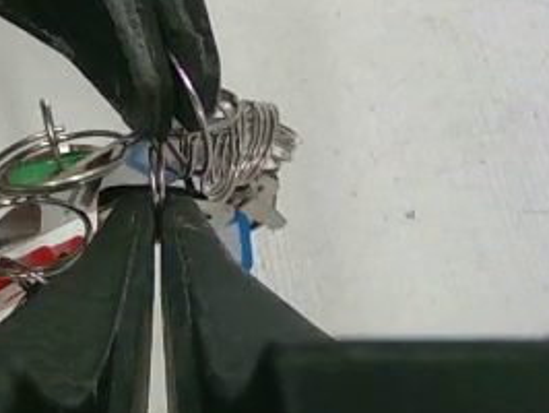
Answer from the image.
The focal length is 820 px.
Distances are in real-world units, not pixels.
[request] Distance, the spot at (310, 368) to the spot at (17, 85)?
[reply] 427 millimeters
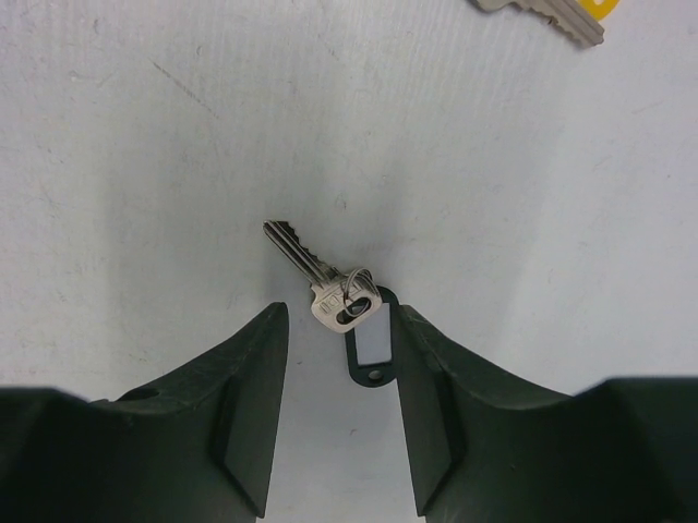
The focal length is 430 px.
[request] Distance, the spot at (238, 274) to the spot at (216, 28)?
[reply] 76 millimeters
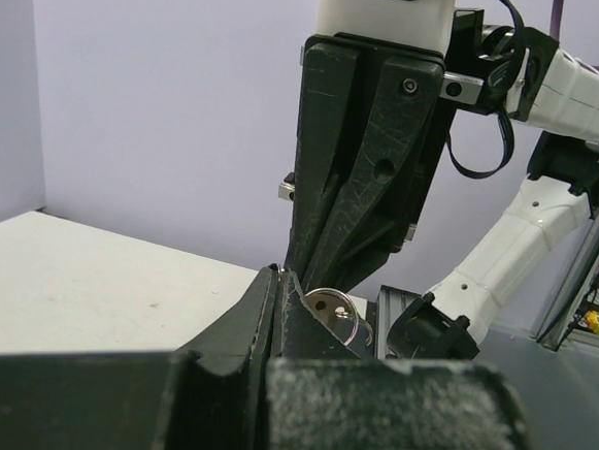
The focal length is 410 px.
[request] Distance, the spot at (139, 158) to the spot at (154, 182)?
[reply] 53 millimeters
